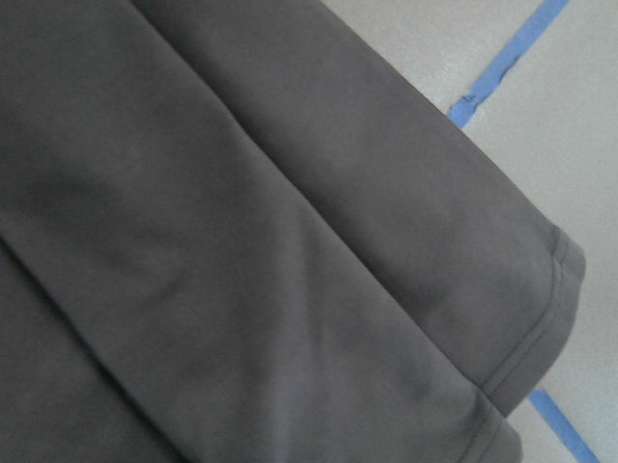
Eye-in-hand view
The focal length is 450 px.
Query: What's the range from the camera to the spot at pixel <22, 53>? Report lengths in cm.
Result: 11.8 cm.
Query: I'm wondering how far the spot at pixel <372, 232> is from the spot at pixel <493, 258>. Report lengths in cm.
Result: 6.2 cm.
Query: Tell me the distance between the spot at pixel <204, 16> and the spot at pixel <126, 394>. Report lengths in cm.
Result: 11.8 cm.
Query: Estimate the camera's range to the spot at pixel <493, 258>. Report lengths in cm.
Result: 19.1 cm.
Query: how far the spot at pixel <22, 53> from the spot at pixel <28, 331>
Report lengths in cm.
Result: 7.6 cm.
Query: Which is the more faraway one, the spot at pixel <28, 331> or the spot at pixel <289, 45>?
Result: The spot at pixel <289, 45>.
